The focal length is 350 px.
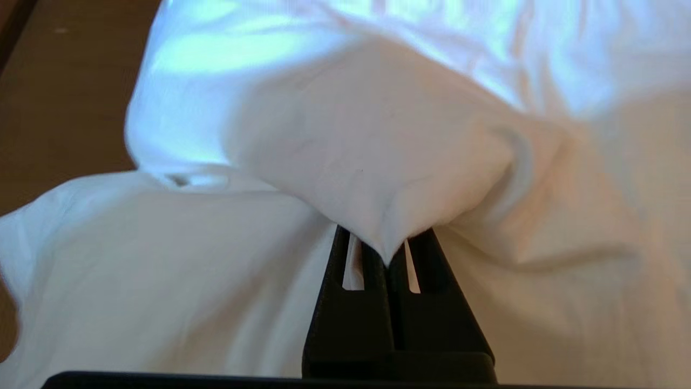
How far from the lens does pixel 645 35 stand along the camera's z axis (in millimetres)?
423

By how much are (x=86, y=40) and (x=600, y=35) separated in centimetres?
120.5

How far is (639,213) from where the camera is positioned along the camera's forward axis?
0.287 metres

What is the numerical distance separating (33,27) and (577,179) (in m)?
1.333

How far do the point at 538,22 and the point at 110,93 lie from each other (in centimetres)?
101.8

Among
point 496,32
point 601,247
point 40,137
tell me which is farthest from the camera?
point 40,137

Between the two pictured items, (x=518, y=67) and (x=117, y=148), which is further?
(x=117, y=148)

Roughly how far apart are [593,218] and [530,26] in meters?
0.230

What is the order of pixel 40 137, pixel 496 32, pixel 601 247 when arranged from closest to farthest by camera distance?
pixel 601 247 < pixel 496 32 < pixel 40 137

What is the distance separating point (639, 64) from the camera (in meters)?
0.387

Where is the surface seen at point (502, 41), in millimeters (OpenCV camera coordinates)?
(157, -159, 352)

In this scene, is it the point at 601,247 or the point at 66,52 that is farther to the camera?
the point at 66,52

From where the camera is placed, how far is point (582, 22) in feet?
1.332

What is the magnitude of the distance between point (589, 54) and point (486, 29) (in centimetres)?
12.3

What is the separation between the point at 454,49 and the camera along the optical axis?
32.5cm

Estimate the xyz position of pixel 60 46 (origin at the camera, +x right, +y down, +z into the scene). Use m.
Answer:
(-0.789, -0.420, 0.961)

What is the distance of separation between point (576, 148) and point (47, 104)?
116.0 centimetres

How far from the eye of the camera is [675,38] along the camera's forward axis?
0.435m

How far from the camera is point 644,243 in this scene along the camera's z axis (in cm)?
27.2

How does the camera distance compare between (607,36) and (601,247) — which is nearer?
(601,247)

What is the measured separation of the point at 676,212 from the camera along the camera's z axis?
11.62 inches

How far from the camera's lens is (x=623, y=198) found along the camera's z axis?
291 mm

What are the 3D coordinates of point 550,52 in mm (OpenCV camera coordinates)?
(213, -153, 363)
